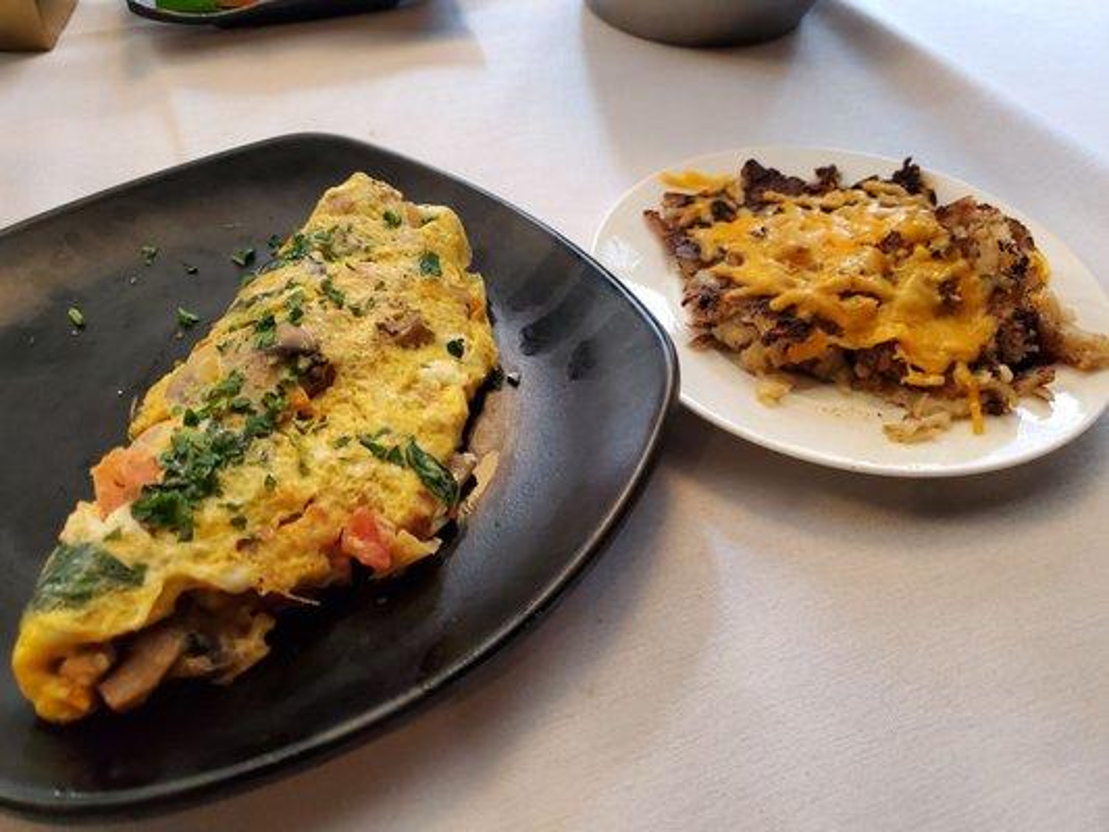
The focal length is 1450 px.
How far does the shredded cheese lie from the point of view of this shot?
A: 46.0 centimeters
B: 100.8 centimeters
A
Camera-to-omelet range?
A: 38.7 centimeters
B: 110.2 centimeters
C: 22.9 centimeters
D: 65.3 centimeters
A
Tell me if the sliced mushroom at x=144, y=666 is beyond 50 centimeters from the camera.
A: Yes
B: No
B
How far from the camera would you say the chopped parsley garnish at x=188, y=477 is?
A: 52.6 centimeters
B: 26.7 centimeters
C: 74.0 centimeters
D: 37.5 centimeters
D
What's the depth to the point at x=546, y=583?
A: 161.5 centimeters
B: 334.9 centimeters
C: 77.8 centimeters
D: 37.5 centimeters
D
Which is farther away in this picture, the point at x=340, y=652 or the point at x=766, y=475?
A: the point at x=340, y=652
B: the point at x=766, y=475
B
